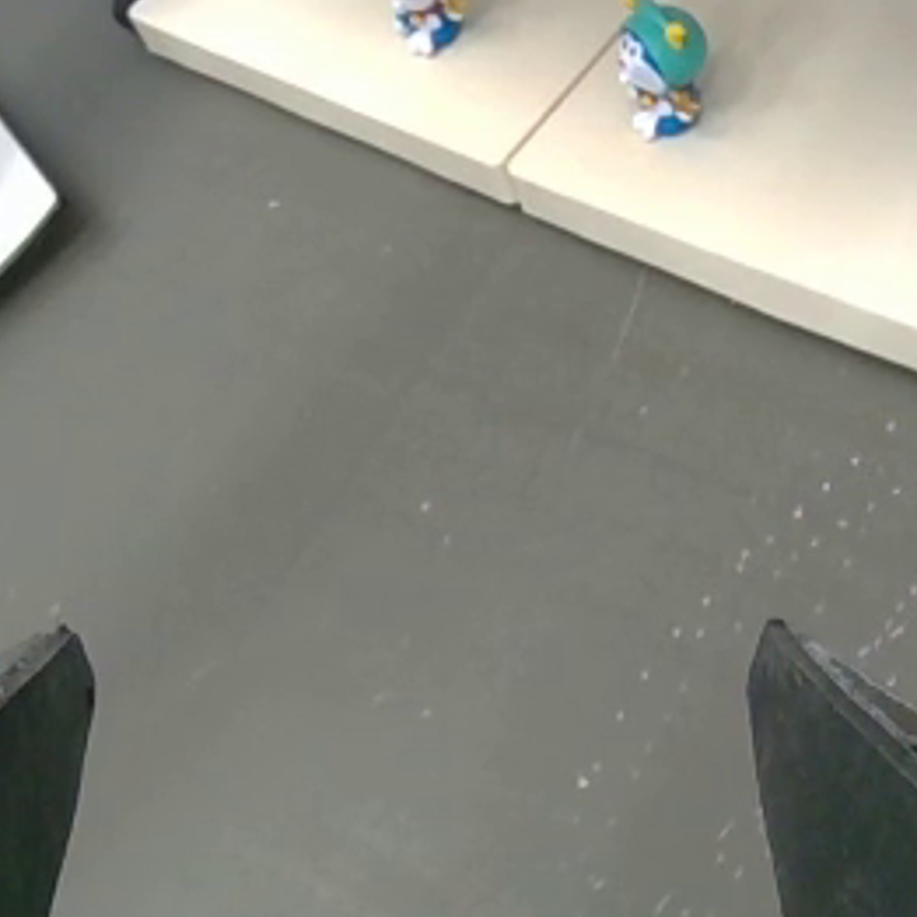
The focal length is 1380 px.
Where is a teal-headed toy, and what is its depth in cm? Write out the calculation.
Location: (666, 43)
Edge pixels: (663, 5), (663, 134)
Apparent size = 134 − 5 = 129 px
Physical size ≈ 4.4 cm
Depth = focal length × physical size ÷ apparent size = 1380 × 4.4 ÷ 129 = 47.1 cm
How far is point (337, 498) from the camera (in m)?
0.472
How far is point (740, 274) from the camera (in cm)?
43.6
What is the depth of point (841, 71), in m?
0.456
